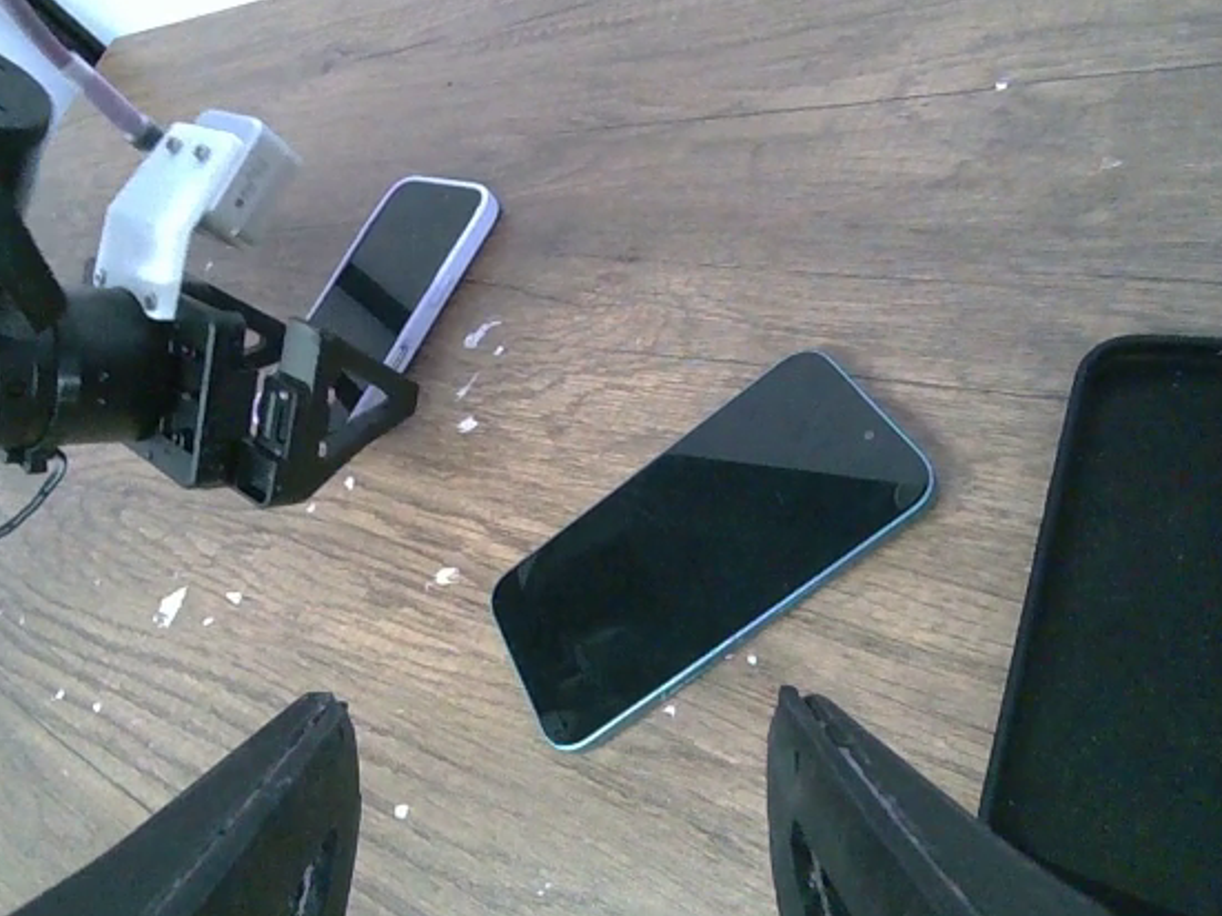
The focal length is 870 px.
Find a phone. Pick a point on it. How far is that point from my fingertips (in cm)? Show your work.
Where the fingertips would meet: at (564, 747), depth ≈ 9.5 cm
Phone: at (799, 477), depth ≈ 27.5 cm
Ahead = object depth - fingertip depth = 27.5 - 9.5 = 18.0 cm
Right of the fingertips ≈ 7.8 cm
Down from the fingertips ≈ -2.1 cm
Total distance = √(ahead² + right² + down²) = √(18.0² + 7.8² + (-2.1)²) = 19.7 cm
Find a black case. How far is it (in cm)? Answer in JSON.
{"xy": [1123, 784], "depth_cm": 20.3}
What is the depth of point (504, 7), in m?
0.50
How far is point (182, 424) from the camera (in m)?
0.31
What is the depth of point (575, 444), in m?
0.34
